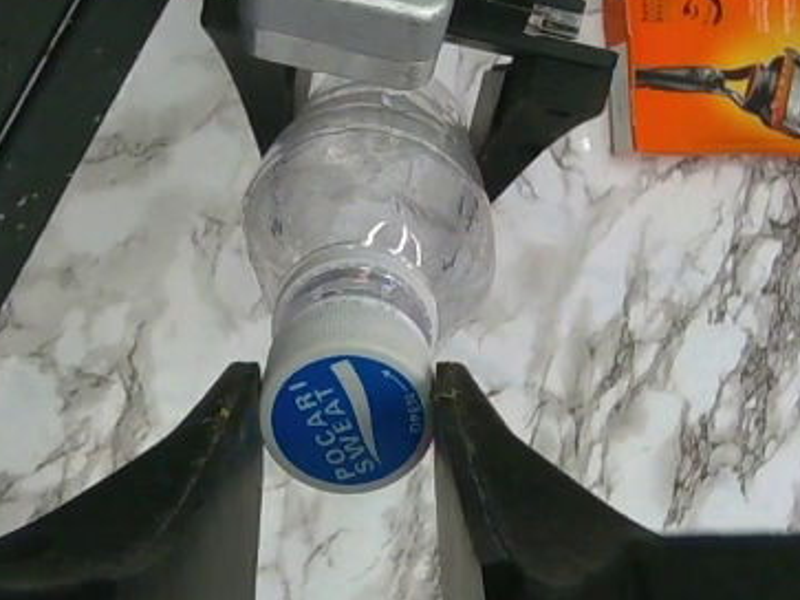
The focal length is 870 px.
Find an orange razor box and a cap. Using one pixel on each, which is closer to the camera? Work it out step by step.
Orange razor box: pixel (737, 67), depth: about 49.2 cm
Cap: pixel (344, 411), depth: about 13.2 cm
Comparison: 13.2 < 49.2
Answer: cap
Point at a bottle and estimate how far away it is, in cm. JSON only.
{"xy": [369, 223], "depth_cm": 18.1}
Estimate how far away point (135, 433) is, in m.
0.418
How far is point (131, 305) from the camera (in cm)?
41.8
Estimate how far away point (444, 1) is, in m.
0.164
